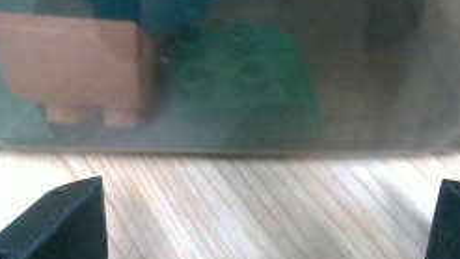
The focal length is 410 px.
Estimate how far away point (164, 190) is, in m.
0.123
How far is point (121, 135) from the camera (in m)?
0.118
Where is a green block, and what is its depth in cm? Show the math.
Pixel: (243, 94)
Endpoints: (170, 90), (308, 78)
Span in the image = √((308 - 170)² + (90 - 78)²) = 139 px
True span ≈ 3.3 cm
Depth = focal length × true span / span in the image = 410 × 3.3 / 139 = 9.7 cm
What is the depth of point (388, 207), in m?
0.126
